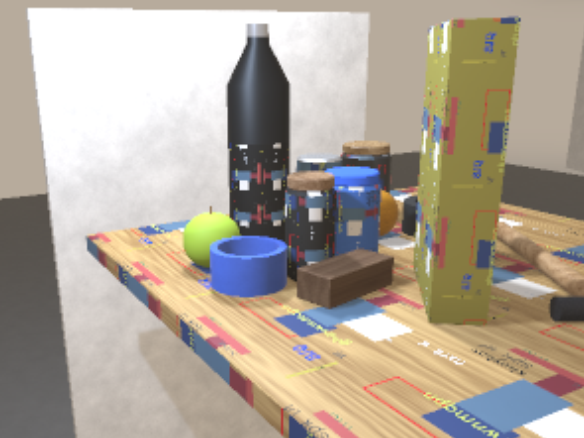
The box near 462,165 or the hammer near 575,286: which one is farther away from the camera? Return JSON. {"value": "hammer"}
Figure out whether the spot at pixel 266,34 or the spot at pixel 321,157 is nearer the camera. Return JSON. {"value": "spot at pixel 266,34"}
Estimate the camera's range to the block near 345,278. I need it in millimetres. Return JSON. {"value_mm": 706}
Say the depth of the spot at pixel 226,248. I need it in millimetres. Return JSON. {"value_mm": 791}
Is the spot at pixel 288,72 set back farther from the camera than the spot at pixel 313,260? Return JSON. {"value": true}
Find out if the spot at pixel 440,109 is farther than 1000 mm from the camera
Return JSON. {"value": false}
